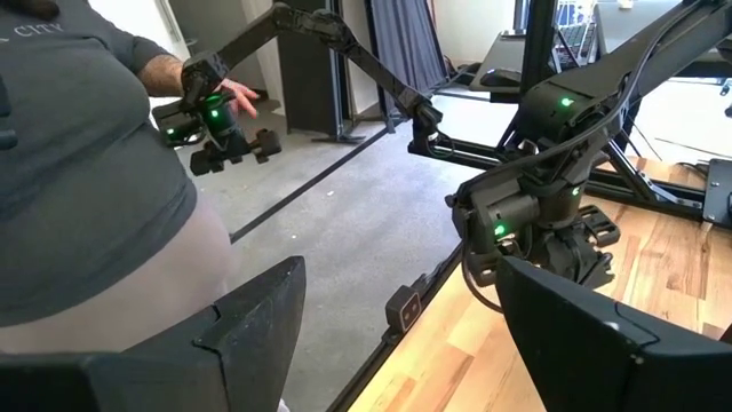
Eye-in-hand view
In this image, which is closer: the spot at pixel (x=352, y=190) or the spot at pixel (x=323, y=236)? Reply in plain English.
Checking the spot at pixel (x=352, y=190) against the spot at pixel (x=323, y=236), the one with less depth is the spot at pixel (x=323, y=236).
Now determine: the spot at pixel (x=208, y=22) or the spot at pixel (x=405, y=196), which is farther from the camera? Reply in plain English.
Of the spot at pixel (x=208, y=22) and the spot at pixel (x=405, y=196), the one with the larger depth is the spot at pixel (x=208, y=22).
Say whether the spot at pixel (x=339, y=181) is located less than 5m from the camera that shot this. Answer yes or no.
yes
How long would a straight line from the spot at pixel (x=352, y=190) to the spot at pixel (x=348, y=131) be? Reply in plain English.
The estimated distance from the spot at pixel (x=348, y=131) to the spot at pixel (x=352, y=190) is 0.88m.
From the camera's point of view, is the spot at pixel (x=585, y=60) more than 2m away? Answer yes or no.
no
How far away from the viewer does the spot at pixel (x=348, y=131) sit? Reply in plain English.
The range from the camera to the spot at pixel (x=348, y=131) is 3.06m.
